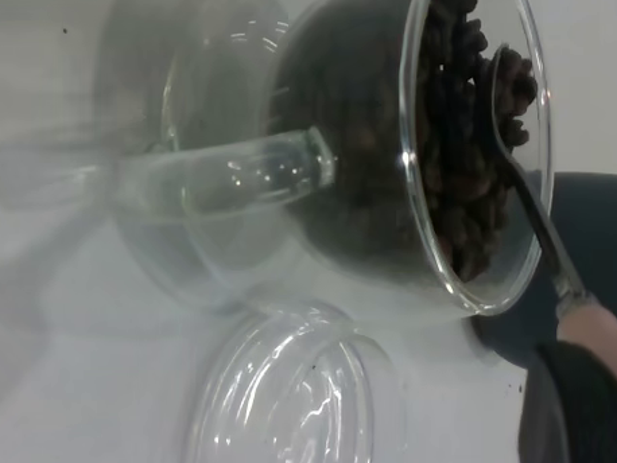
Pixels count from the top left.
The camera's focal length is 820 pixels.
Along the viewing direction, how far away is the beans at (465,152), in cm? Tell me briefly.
Relative to the camera, the beans at (465,152) sits at a depth of 20cm.
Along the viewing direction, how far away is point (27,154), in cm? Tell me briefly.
Relative to the camera, point (27,154) sits at a depth of 18cm.
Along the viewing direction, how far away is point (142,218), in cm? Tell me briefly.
Relative to the camera, point (142,218) sits at a depth of 21cm.
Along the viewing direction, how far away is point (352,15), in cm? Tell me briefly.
Relative to the camera, point (352,15) sits at a depth of 19cm.
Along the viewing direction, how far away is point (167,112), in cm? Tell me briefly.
Relative to the camera, point (167,112) sits at a depth of 22cm.
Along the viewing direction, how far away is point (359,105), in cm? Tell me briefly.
Relative to the camera, point (359,105) sits at a depth of 18cm.
